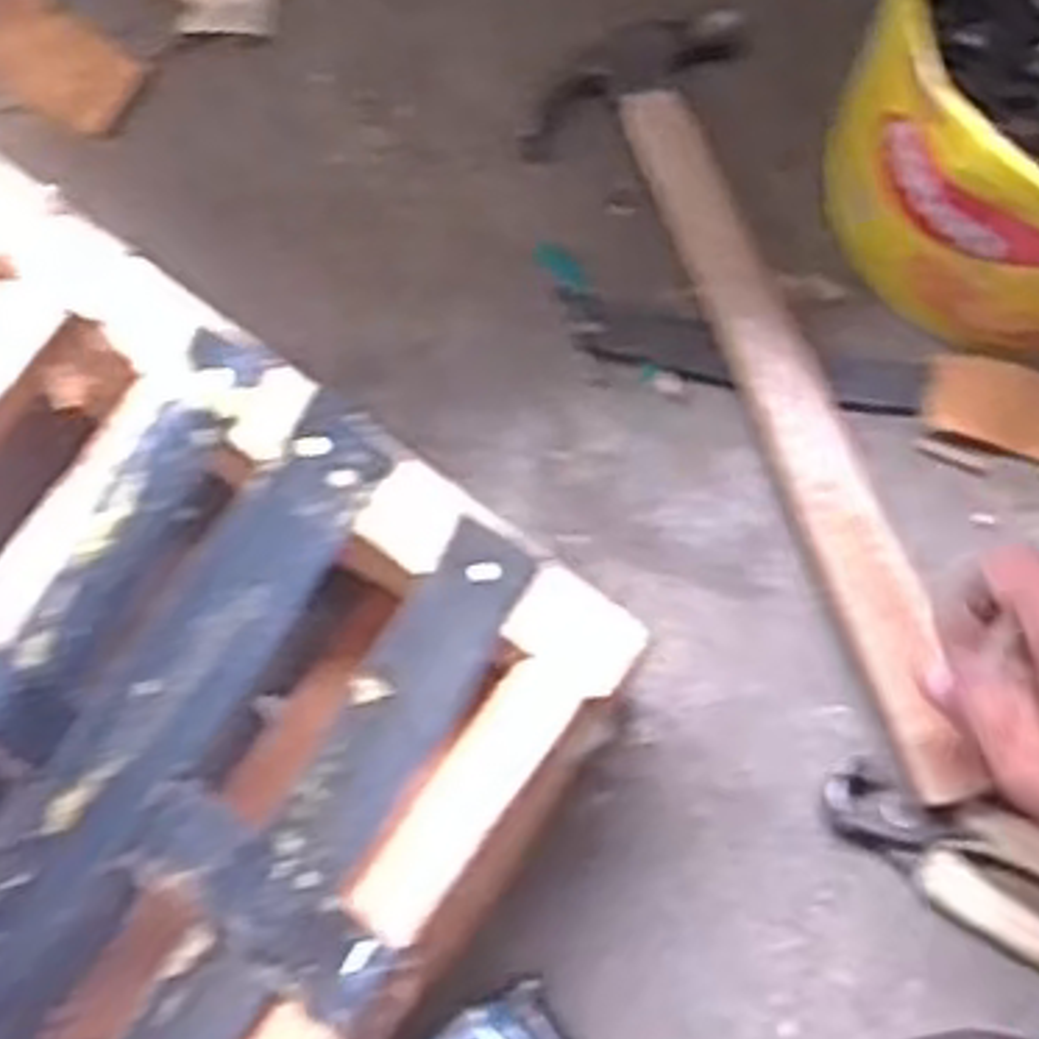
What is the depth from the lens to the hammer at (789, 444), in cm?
62.3
